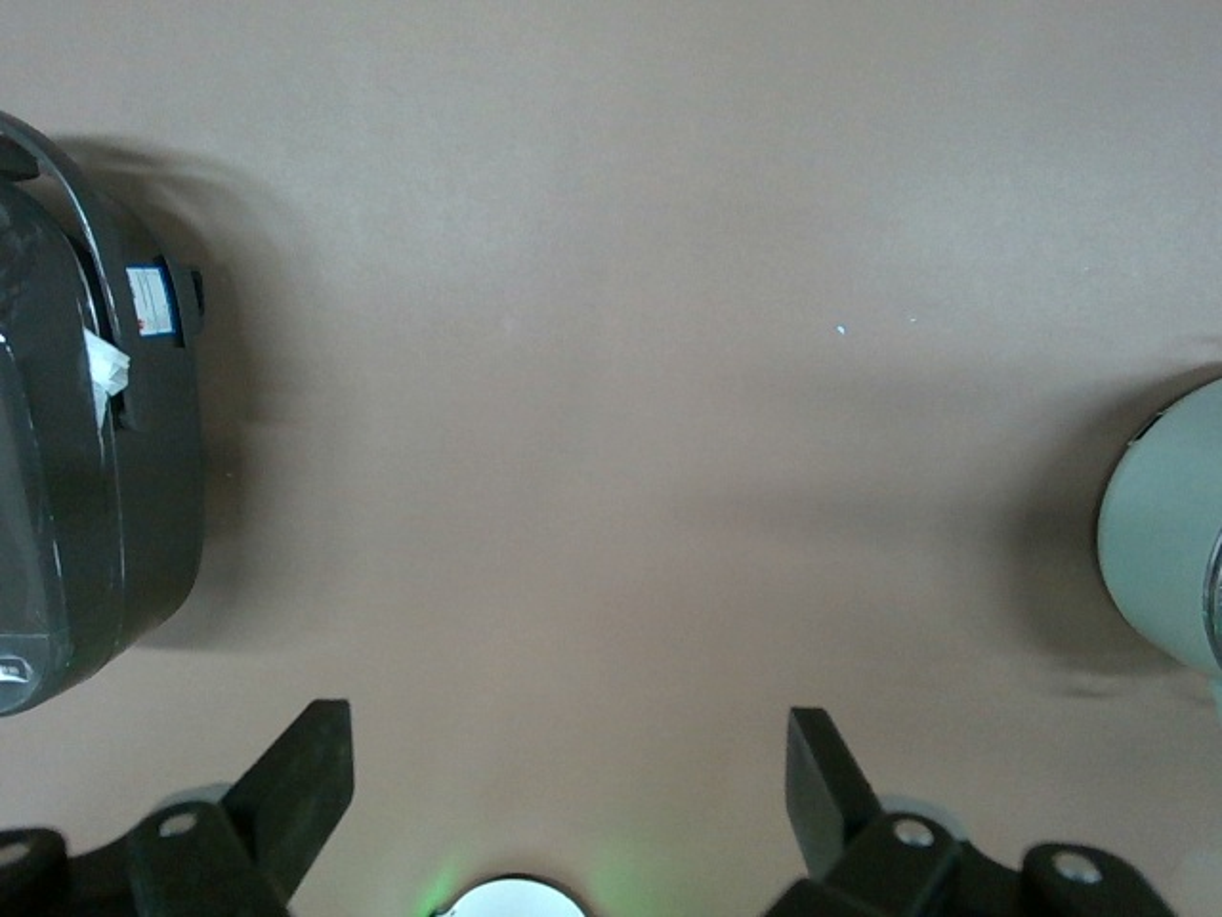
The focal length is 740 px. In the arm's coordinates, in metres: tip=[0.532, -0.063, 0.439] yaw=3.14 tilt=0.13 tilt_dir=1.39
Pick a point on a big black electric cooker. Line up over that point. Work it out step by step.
Big black electric cooker: pixel (84, 440)
Spot straight below the gripper: (616, 427)
Offset right in the picture ~ -0.313 m
Offset up in the picture ~ 0.025 m
Picture right, in the arm's axes = (cos(yaw), sin(yaw)) = (cos(3.14), sin(3.14)) = (-1.000, 0.002)
Picture up, in the arm's axes = (-sin(yaw), cos(yaw)) = (-0.002, -1.000)
Move = offset right * picture right + offset up * picture up = -0.313 * (-1.000, 0.002) + 0.025 * (-0.002, -1.000) = (0.313, -0.026) m
New position = tip + move = (0.532, -0.063) + (0.313, -0.026) = (0.845, -0.089) m
Length of the move = sqrt(0.313**2 + (-0.026)**2) = 0.314 m
Lined up already (within 0.02 m)? 0.314 >= 0.02, so no
